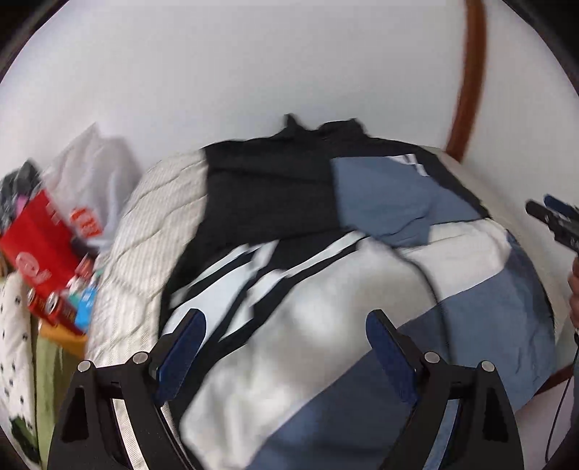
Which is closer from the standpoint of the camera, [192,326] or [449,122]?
[192,326]

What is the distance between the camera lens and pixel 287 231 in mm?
281

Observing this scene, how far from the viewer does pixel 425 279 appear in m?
0.204

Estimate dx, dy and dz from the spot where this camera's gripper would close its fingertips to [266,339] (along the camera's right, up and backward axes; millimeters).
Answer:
(-18, -45, -58)

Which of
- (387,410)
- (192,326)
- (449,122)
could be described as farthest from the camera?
(449,122)

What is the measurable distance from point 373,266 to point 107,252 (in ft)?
2.014

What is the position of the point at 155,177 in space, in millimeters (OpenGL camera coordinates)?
(-279, 155, -390)

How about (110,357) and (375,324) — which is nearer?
(375,324)

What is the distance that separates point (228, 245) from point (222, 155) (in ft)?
0.731

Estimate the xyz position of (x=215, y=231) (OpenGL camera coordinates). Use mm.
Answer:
(-83, 22, -246)

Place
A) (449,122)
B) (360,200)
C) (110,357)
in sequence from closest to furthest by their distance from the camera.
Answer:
(110,357) < (360,200) < (449,122)

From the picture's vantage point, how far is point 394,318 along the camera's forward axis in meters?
0.178

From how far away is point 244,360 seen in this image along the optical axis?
0.174 meters

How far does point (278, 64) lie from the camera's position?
364 mm

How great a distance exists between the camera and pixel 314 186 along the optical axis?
34.9 centimetres

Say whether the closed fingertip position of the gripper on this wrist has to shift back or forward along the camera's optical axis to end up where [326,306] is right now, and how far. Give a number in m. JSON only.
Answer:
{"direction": "forward", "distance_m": 0.067}

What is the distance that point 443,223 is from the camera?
297mm

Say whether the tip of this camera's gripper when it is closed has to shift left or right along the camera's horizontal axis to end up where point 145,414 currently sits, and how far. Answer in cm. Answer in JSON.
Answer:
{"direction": "left", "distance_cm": 4.0}

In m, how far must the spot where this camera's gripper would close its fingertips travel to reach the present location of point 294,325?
0.075

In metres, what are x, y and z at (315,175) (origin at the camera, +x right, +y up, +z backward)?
(0.049, 0.133, -0.374)

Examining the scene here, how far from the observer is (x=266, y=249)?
0.856 feet

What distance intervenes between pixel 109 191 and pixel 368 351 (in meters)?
0.590

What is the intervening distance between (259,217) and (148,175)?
32.0 centimetres

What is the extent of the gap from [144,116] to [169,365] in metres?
0.555

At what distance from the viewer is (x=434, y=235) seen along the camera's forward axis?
0.280 metres

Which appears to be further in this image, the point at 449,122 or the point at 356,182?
the point at 449,122

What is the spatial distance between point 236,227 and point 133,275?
0.494 ft
